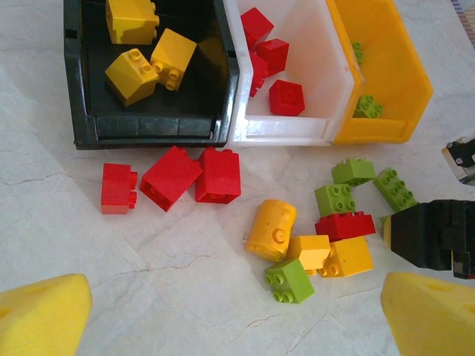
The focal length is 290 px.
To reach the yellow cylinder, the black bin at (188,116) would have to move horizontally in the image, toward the right.
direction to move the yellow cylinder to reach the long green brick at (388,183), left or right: right
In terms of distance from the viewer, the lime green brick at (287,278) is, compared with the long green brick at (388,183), closer.
